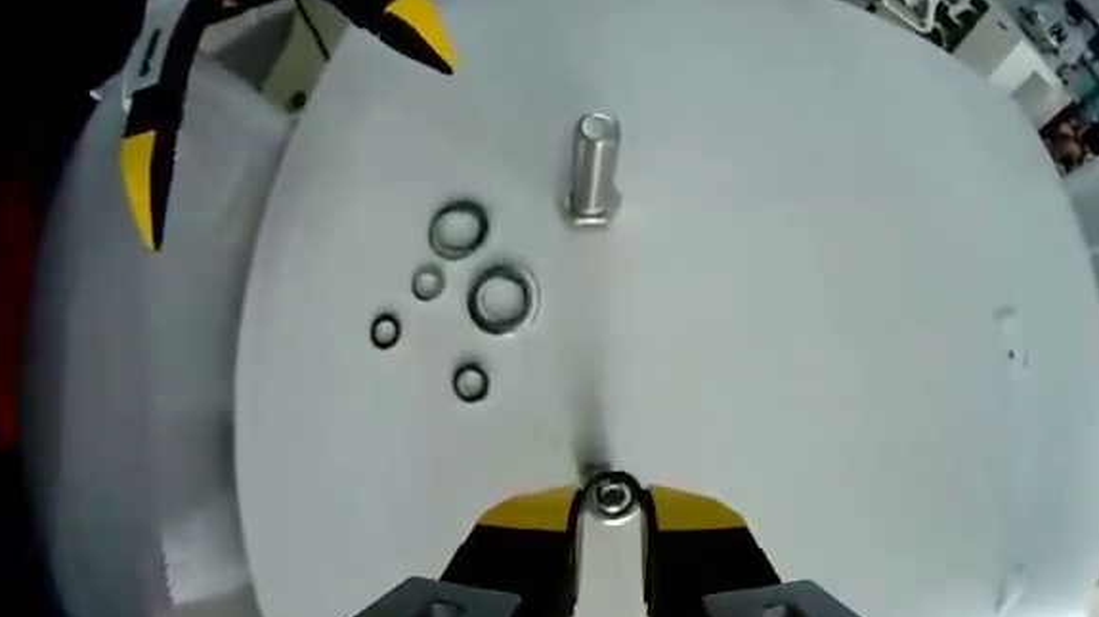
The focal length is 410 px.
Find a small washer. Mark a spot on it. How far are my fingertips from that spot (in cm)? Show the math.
Where the fingertips would meet: pixel (607, 496), depth ≈ 12.5 cm
Small washer: pixel (457, 232), depth ≈ 20.8 cm
Forward = object depth - fingertip depth = 20.8 - 12.5 = 8.3 cm
Right of the fingertips ≈ -7.9 cm
Down from the fingertips ≈ -10.5 cm
Distance = √(forward² + right² + down²) = √(8.3² + (-7.9)² + (-10.5)²) = 15.5 cm
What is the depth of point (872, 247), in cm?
22.8
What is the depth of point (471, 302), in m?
0.20
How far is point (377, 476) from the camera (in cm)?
16.8
